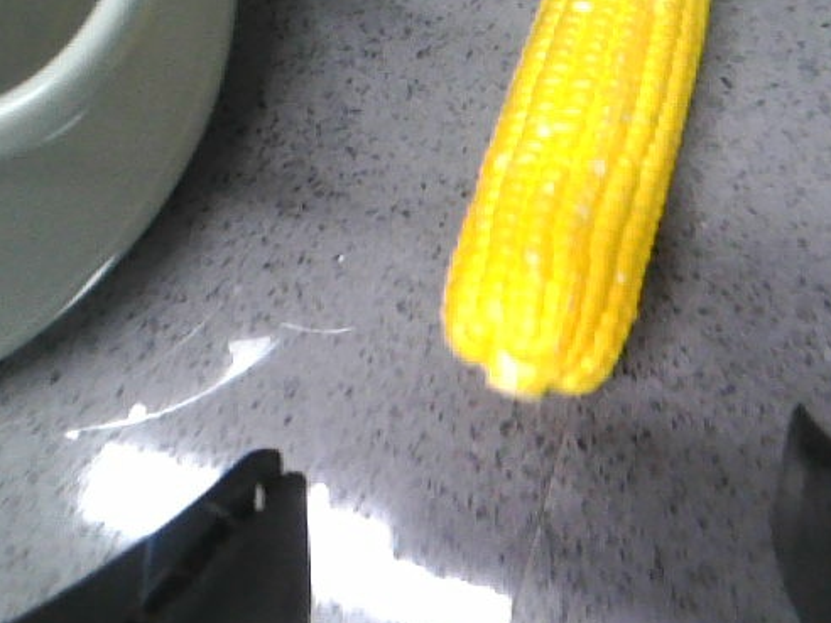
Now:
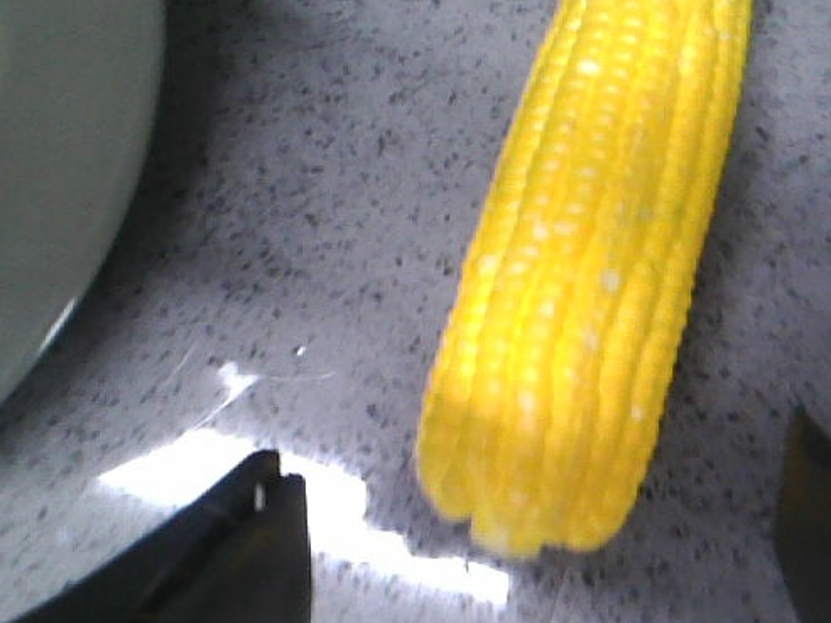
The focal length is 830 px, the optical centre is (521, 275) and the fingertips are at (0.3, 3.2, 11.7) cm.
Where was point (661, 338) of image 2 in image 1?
[639, 219]
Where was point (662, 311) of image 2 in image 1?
[641, 198]
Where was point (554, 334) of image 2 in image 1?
[554, 208]
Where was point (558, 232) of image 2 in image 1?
[557, 130]
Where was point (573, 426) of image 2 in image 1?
[569, 279]
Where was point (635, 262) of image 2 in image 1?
[619, 155]
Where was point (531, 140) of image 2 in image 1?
[535, 65]
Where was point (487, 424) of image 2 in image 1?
[500, 279]
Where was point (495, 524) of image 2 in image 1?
[507, 360]
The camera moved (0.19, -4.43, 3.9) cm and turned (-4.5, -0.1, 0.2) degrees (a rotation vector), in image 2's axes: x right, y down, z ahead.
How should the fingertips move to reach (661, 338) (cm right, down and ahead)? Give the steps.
Same point in image 1: (639, 219)
Lens distortion: small
Corrected for the turn = (639, 219) rotated by (4.5, 0.1, -0.2) degrees = (641, 153)
Disparity in y = 153 − 338 = -185 px
Pixels from centre = 153 − 275 = -122 px
Depth = (focal length × move down − pixels from centre × move ahead) / disparity = (830 × (-4.43) − (-122) × 3.9) / (-185) = (-3676.9 − (-475.8)) / (-185) = -3201.1 / (-185) = 17.3 cm
Right of the camera = (x − centre x) × depth / focal length = (661 − 521) × 17.3 / 830 = 2.9 cm
Down from the camera = (y − centre y) × depth / focal length = (338 − 275) × 17.3 / 830 = 1.3 cm
Offset = (right, down, depth) − fingertips = (2.9, 1.3, 17.3) − (0.3, 3.2, 11.7) = (2.6, -1.9, 5.6) cm
Would closing now pinch that exact spot? no
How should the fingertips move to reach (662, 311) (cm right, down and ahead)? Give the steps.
Same point in image 1: (641, 198)
Lens distortion: small
Corrected for the turn = (641, 198) rotated by (4.5, 0.1, -0.2) degrees = (643, 131)
Disparity in y = 131 − 311 = -180 px
Pixels from centre = 131 − 275 = -144 px
Depth = (focal length × move down − pixels from centre × move ahead) / disparity = (830 × (-4.43) − (-144) × 3.9) / (-180) = (-3676.9 − (-561.6)) / (-180) = -3115.3 / (-180) = 17.3 cm
Right of the camera = (x − centre x) × depth / focal length = (662 − 521) × 17.3 / 830 = 2.9 cm
Down from the camera = (y − centre y) × depth / focal length = (311 − 275) × 17.3 / 830 = 0.8 cm
Offset = (right, down, depth) − fingertips = (2.9, 0.8, 17.3) − (0.3, 3.2, 11.7) = (2.6, -2.4, 5.6) cm
Would closing now pinch that exact spot? no
